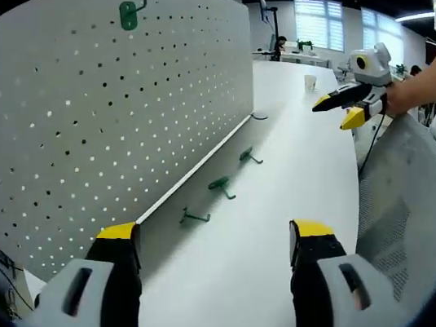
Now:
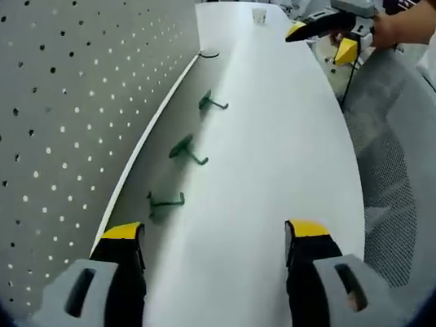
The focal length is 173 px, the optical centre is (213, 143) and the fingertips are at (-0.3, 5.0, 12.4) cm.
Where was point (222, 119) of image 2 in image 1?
[255, 171]
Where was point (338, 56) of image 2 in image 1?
[345, 122]
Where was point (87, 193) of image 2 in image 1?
[130, 201]
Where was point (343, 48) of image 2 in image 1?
[351, 114]
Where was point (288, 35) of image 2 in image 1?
[315, 105]
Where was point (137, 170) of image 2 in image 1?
[178, 194]
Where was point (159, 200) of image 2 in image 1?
[191, 214]
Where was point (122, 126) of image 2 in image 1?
[171, 164]
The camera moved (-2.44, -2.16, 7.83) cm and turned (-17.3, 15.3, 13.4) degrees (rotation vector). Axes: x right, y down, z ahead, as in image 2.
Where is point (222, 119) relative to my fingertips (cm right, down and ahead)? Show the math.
Match in image 1: (255, 171)
Lens distortion: too large to triangulate
Depth by eye ≈ 28.2 cm
Right of the camera = (x - centre x) × depth / focal length = (222 - 213) × 28.2 / 173 = 1.5 cm
Down from the camera = (y - centre y) × depth / focal length = (119 - 143) × 28.2 / 173 = -3.9 cm
From the fingertips = (right, down, depth) - fingertips = (1.5, -3.9, 28.2) - (-0.3, 5.0, 12.4) = (1.8, -8.9, 15.8) cm
If I closed now, would that point be between the fingertips? no
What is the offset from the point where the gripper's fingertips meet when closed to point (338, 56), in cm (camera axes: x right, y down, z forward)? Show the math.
Match in image 1: (345, 122)
Lens distortion: too large to triangulate
Depth by eye ≈ 14.8 cm
Right of the camera ≈ 15.2 cm
Down from the camera ≈ -10.5 cm
From the fingertips = (right, down, depth) - fingertips = (15.2, -10.5, 14.8) - (-0.3, 5.0, 12.4) = (15.5, -15.5, 2.4) cm
If I closed now, would that point be between the fingertips? no
